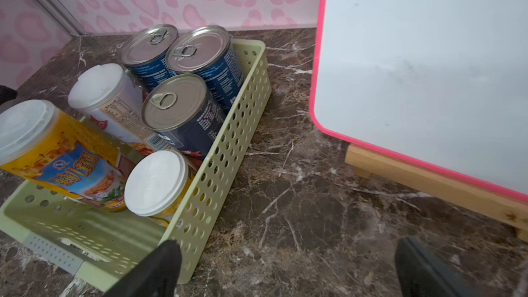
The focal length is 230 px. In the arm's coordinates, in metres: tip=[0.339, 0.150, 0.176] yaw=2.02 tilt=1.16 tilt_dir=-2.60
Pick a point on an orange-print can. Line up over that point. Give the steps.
Orange-print can: pixel (36, 142)
Spot straight below the gripper: (316, 292)
Gap right in the picture: about -0.237 m
Gap up in the picture: about 0.094 m
Picture right, in the arm's axes = (cos(yaw), sin(yaw)) = (cos(2.02), sin(2.02)) = (-0.434, 0.901)
Picture up, in the arm's axes = (-sin(yaw), cos(yaw)) = (-0.901, -0.434)
Move = gap right * picture right + gap up * picture up = -0.237 * (-0.434, 0.901) + 0.094 * (-0.901, -0.434) = (0.018, -0.254) m
Target = tip + move = (0.339, 0.150) + (0.018, -0.254) = (0.357, -0.104) m
Distance to move = sqrt(0.018^2 + (-0.254)^2) = 0.255 m
Lined up already (within 0.02 m)? 0.255 >= 0.02, so no
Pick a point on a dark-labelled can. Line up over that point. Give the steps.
Dark-labelled can: pixel (201, 53)
Spot straight below the gripper: (316, 292)
Gap right in the picture: about -0.119 m
Gap up in the picture: about 0.224 m
Picture right, in the arm's axes = (cos(yaw), sin(yaw)) = (cos(2.02), sin(2.02)) = (-0.434, 0.901)
Picture up, in the arm's axes = (-sin(yaw), cos(yaw)) = (-0.901, -0.434)
Move = gap right * picture right + gap up * picture up = -0.119 * (-0.434, 0.901) + 0.224 * (-0.901, -0.434) = (-0.150, -0.204) m
Target = tip + move = (0.339, 0.150) + (-0.150, -0.204) = (0.189, -0.054) m
Distance to move = sqrt((-0.150)^2 + (-0.204)^2) = 0.253 m
Lined up already (within 0.02 m)? 0.253 >= 0.02, so no
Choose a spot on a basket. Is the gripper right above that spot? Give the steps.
Basket: pixel (94, 233)
Spot straight below the gripper: (316, 292)
Gap right in the picture: about -0.286 m
Gap up in the picture: about 0.059 m
Picture right, in the arm's axes = (cos(yaw), sin(yaw)) = (cos(2.02), sin(2.02)) = (-0.434, 0.901)
Picture up, in the arm's axes = (-sin(yaw), cos(yaw)) = (-0.901, -0.434)
Move = gap right * picture right + gap up * picture up = -0.286 * (-0.434, 0.901) + 0.059 * (-0.901, -0.434) = (0.071, -0.283) m
Target = tip + move = (0.339, 0.150) + (0.071, -0.283) = (0.410, -0.133) m
Distance to move = sqrt(0.071^2 + (-0.283)^2) = 0.292 m
Lined up (within 0.02 m)? 0.292 >= 0.02, so no
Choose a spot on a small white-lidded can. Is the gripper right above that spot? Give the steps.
Small white-lidded can: pixel (159, 181)
Spot straight below the gripper: (316, 292)
Gap right in the picture: about -0.148 m
Gap up in the picture: about 0.081 m
Picture right, in the arm's axes = (cos(yaw), sin(yaw)) = (cos(2.02), sin(2.02)) = (-0.434, 0.901)
Picture up, in the arm's axes = (-sin(yaw), cos(yaw)) = (-0.901, -0.434)
Move = gap right * picture right + gap up * picture up = -0.148 * (-0.434, 0.901) + 0.081 * (-0.901, -0.434) = (-0.009, -0.169) m
Target = tip + move = (0.339, 0.150) + (-0.009, -0.169) = (0.330, -0.019) m
Distance to move = sqrt((-0.009)^2 + (-0.169)^2) = 0.169 m
Lined up (within 0.02 m)? 0.169 >= 0.02, so no
